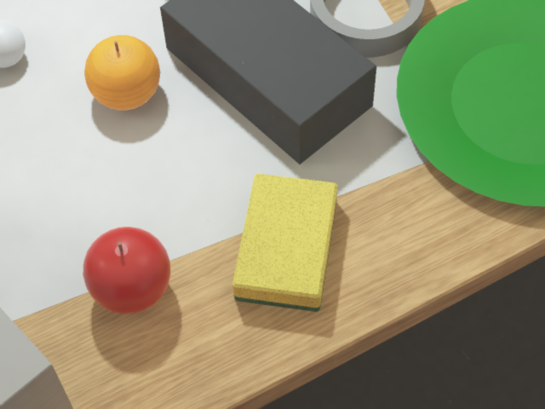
Query: Estimate the camera's range to the box at (273, 67). Reply in plain English.
Result: 86.4 centimetres, roughly.
Query: Estimate the distance from the camera to the spot at pixel (467, 393). Reply in plain English.
Result: About 141.7 centimetres from the camera.
Query: Let me know the depth of the spot at pixel (432, 308). Reply in plain English.
Result: Depth: 82.7 centimetres.
Query: how far is it the spot at pixel (255, 253) to the sponge at (285, 242)
Reply in plain English.
Result: 2.4 centimetres
Query: Estimate depth: the spot at pixel (542, 297). Reply in plain English.
Result: The spot at pixel (542, 297) sits about 148.5 centimetres away.
Query: What is the true 3D distance from the spot at pixel (542, 297) to the box at (273, 67)? Reply in plain English.
Result: Close to 75.5 centimetres.
Query: Distance of the sponge at (285, 242) from the lens? Reply in plain English.
Result: It's about 81.5 centimetres away.
Query: Estimate the real-world distance between the spot at pixel (44, 336) and the spot at pixel (432, 308). Reply in plain English.
Result: It comes to 28.7 centimetres.
